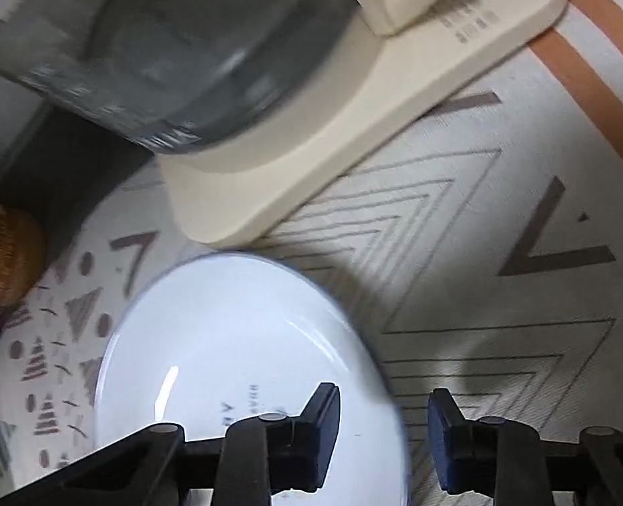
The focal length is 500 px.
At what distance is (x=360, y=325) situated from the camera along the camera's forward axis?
200 millimetres

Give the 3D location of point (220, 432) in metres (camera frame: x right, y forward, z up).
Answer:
(-0.045, 0.222, -0.083)

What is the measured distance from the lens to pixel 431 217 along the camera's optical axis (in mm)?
195

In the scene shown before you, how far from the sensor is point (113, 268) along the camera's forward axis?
28.9 centimetres

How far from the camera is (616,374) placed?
0.14m

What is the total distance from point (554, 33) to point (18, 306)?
403 mm

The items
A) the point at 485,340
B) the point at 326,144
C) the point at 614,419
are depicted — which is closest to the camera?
the point at 614,419

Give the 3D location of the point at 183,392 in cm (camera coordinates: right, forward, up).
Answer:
(-6.4, 23.3, -6.7)

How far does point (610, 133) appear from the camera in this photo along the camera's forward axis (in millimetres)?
165

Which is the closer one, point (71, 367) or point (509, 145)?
point (509, 145)

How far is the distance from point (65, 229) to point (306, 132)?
8.57 inches

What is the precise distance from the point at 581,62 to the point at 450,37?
2.25 inches

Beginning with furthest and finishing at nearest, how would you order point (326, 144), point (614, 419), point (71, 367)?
point (71, 367) → point (326, 144) → point (614, 419)

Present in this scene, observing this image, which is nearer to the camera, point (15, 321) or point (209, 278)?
point (209, 278)

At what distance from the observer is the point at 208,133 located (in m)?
0.18

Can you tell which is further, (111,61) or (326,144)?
(326,144)

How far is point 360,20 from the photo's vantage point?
0.18m

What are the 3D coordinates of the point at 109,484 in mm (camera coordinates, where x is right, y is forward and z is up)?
(-38, 77, -40)

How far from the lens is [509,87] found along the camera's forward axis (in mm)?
191

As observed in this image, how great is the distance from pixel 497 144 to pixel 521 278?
0.06 metres

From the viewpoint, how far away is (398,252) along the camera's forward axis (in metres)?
0.20

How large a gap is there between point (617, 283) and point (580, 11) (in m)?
0.12

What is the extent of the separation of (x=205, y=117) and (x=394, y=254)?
0.299 feet
